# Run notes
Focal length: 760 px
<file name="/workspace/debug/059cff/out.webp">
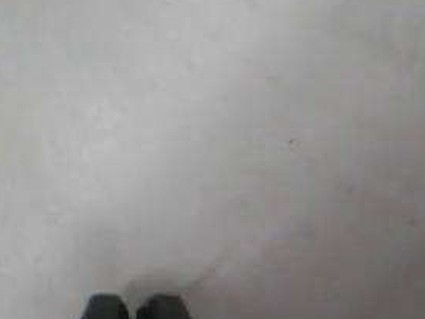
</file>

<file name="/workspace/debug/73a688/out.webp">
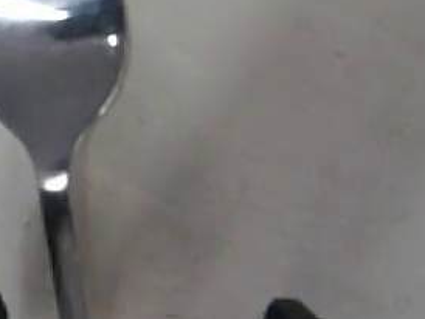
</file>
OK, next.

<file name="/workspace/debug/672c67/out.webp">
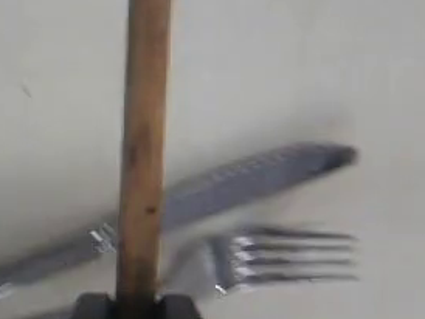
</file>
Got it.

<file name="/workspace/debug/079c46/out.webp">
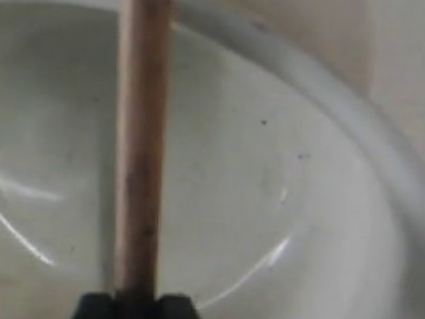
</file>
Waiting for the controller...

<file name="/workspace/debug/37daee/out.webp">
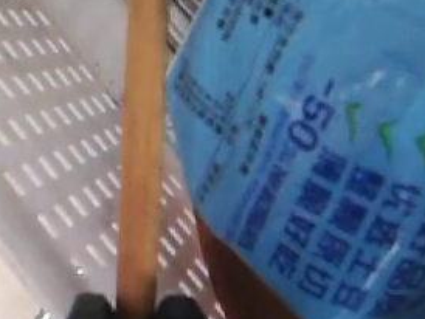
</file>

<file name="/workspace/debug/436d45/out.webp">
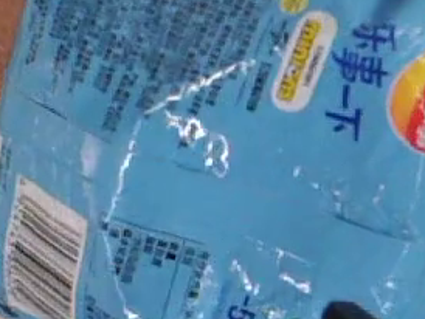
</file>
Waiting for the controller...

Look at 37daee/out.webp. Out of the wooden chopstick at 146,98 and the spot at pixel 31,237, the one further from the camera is the spot at pixel 31,237.
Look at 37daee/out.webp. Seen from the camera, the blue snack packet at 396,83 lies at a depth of 105mm.
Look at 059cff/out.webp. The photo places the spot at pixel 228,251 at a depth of 125mm.
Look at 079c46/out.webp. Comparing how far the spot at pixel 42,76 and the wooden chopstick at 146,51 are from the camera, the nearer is the wooden chopstick at 146,51.
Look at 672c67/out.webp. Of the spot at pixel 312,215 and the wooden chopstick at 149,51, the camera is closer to the wooden chopstick at 149,51.
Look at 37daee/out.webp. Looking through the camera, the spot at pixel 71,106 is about 184mm away.
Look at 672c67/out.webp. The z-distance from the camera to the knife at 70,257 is 271mm.
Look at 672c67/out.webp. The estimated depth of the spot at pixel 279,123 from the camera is 287mm.
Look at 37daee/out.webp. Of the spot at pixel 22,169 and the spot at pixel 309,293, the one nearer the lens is the spot at pixel 309,293.
